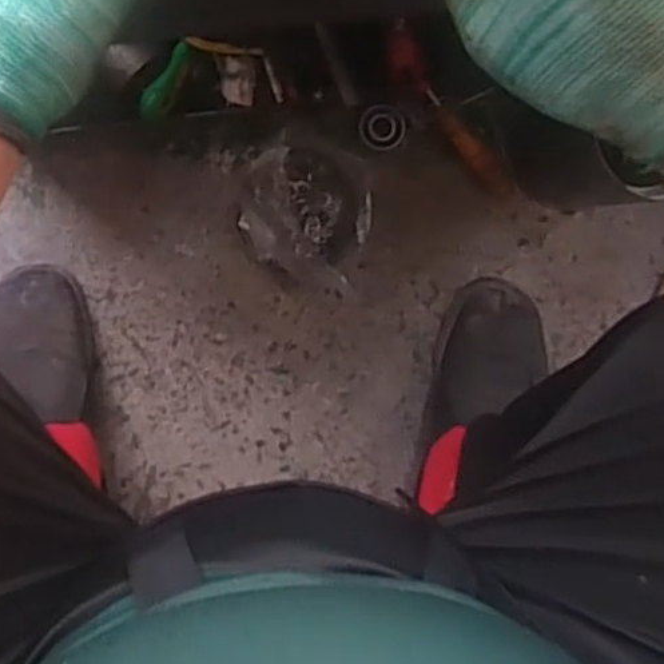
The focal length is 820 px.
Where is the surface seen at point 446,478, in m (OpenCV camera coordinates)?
(0.096, 0.119, 0.768)

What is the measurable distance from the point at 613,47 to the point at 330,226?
21.27 inches

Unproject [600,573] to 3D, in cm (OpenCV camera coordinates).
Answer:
(13.6, 11.8, 47.8)

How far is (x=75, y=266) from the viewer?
781 mm

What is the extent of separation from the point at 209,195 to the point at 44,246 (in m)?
0.168

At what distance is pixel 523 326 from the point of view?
82.9 cm

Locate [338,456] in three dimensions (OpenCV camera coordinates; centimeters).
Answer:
(0.3, 11.3, 84.9)

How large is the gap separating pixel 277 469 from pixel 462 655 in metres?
0.491

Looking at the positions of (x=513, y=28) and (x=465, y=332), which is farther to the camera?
(x=465, y=332)

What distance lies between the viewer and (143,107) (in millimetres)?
718

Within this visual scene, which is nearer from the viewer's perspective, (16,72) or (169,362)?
(16,72)

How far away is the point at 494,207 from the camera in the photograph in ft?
2.784

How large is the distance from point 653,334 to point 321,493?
0.210 meters

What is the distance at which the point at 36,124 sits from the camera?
284mm

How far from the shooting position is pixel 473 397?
79.3 cm

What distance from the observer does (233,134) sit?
0.790m

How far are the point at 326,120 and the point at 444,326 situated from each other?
0.783 feet

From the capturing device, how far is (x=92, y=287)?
78.5 centimetres

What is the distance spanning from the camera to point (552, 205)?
0.864 metres

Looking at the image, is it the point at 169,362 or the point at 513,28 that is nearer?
the point at 513,28

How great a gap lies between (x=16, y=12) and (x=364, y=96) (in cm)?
59.6
